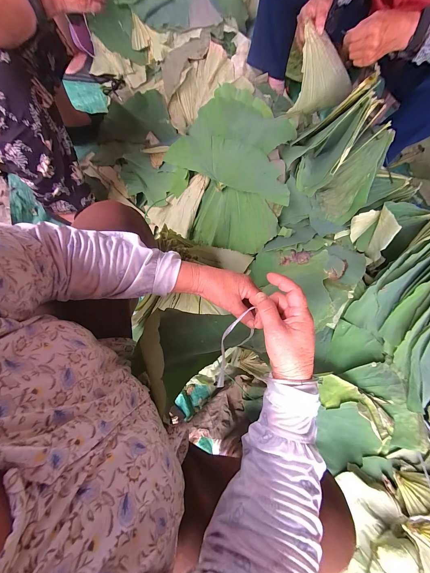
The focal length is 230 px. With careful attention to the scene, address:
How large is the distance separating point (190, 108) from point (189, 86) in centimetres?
7.9

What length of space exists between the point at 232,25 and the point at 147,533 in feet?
5.039

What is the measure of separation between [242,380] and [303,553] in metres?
0.475

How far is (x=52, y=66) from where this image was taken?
80.0 centimetres

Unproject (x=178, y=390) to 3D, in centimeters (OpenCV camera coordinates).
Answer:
(-6.1, 17.4, 37.8)

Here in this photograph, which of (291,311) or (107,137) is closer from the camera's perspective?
(291,311)

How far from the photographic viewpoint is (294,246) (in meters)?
0.676

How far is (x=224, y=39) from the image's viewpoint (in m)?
1.010

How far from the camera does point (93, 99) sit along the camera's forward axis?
108.6cm

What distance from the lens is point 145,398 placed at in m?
0.285

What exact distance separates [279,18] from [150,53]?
595mm

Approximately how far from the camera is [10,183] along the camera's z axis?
0.895 meters

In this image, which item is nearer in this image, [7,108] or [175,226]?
[7,108]

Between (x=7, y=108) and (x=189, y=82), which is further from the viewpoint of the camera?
(x=189, y=82)

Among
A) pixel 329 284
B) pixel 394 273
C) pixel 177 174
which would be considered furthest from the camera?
pixel 177 174

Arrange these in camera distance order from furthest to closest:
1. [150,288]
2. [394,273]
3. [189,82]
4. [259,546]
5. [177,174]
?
[189,82]
[177,174]
[394,273]
[150,288]
[259,546]

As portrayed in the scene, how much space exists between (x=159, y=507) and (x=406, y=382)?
0.670 m

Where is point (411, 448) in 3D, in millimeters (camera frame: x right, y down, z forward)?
(480, 397, 547)

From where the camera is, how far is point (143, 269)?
300 millimetres

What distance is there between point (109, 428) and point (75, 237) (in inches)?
8.72

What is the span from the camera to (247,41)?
2.972ft

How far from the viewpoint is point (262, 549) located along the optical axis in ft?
0.652

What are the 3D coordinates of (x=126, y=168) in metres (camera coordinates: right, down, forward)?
(-0.347, -0.461, 0.894)
